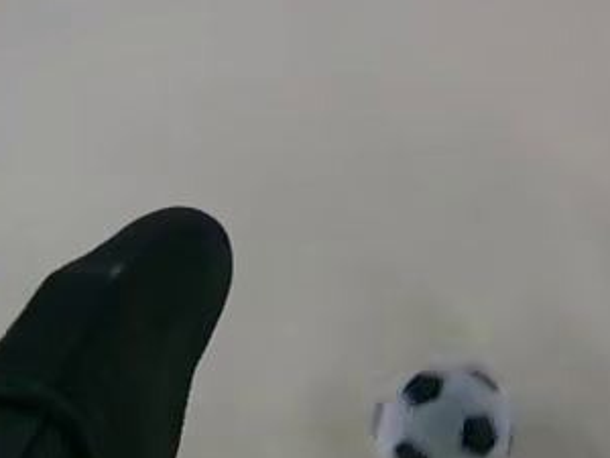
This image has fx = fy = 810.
Q: Between the spot at pixel (484, 294) and the spot at pixel (602, 336), what's the distance? Give it in centimeters.
A: 2.5 centimeters
Q: Check whether the distance from the camera to the spot at pixel (554, 402) is below 30 centimeters.
A: No
B: Yes
A: B
Q: I'm wondering how far the spot at pixel (484, 292) is from the spot at pixel (554, 402).
A: 3.0 centimeters
B: 0.8 centimeters
C: 1.6 centimeters
A: A
Q: How far back from the lens is the spot at pixel (293, 428)?
A: 14.0 centimeters
B: 10.0 centimeters
C: 19.7 centimeters
D: 7.1 centimeters
A: A
Q: For this image, determine the depth of the spot at pixel (543, 347).
A: 4.5 centimeters
B: 8.1 centimeters
C: 14.5 centimeters
A: C
Q: I'd like the distance from the camera to the spot at pixel (484, 294).
A: 33.6 centimeters
B: 15.8 centimeters
A: B
Q: Range to the spot at pixel (484, 292)?
A: 24.6 centimeters
B: 15.9 centimeters
A: B
Q: From the camera, how far is the spot at pixel (484, 357)?
A: 51.3 centimeters
B: 96.5 centimeters
C: 27.3 centimeters
D: 14.5 centimeters
A: D
